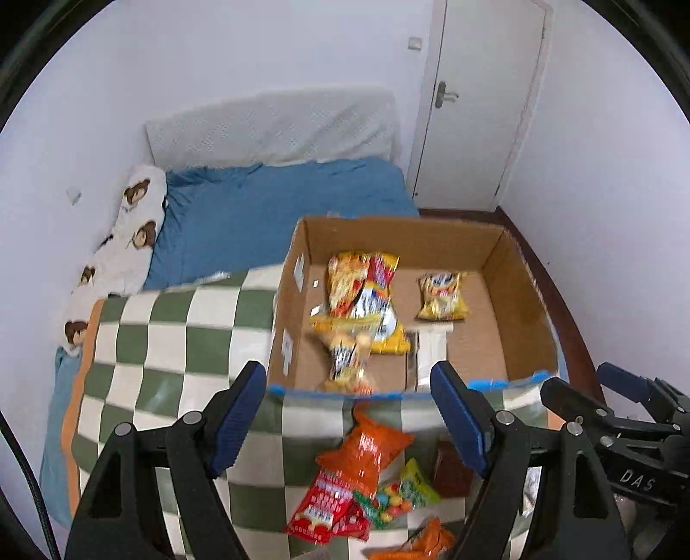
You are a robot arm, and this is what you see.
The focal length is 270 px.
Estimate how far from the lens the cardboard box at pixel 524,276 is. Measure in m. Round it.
0.31
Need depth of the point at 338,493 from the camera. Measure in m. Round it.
0.25
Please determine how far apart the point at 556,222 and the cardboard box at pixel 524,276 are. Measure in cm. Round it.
158
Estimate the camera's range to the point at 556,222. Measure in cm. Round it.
130
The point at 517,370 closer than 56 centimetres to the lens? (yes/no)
yes
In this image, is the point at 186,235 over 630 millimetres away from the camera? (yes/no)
yes
